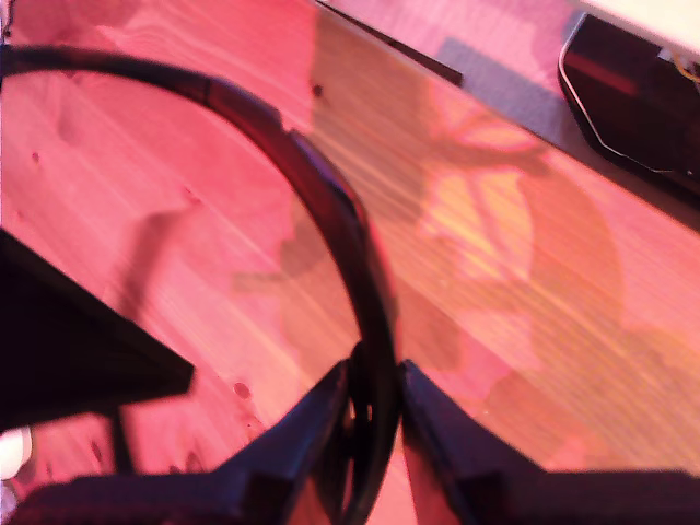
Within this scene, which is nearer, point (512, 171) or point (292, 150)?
point (292, 150)

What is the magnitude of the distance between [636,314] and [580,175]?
0.06 meters

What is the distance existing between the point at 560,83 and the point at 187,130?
2.337 feet

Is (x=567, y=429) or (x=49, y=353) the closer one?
(x=49, y=353)

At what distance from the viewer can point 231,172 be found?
29.7 cm

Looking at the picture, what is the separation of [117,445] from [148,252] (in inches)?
6.90

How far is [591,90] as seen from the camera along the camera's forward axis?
75.7 centimetres

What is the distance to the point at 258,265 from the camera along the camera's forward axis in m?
0.29

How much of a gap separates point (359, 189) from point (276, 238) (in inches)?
2.51

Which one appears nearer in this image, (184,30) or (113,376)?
(113,376)

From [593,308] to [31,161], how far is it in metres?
0.44

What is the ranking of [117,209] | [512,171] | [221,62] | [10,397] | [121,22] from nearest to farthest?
[10,397] → [512,171] → [221,62] → [121,22] → [117,209]

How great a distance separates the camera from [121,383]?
15.1 cm

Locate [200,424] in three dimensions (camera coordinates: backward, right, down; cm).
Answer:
(-34.7, -11.0, 10.9)

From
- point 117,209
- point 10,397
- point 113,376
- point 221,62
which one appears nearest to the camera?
point 10,397

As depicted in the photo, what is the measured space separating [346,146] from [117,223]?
208mm

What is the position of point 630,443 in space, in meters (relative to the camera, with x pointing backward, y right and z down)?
(-0.199, 0.109, 0.070)

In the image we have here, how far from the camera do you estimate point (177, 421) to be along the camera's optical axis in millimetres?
361

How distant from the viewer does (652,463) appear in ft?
0.64

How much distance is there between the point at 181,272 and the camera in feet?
1.10

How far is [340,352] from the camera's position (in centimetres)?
27.2

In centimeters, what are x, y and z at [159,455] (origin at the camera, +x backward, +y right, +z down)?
(-38.0, -15.2, 14.3)

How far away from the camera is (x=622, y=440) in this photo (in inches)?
7.88
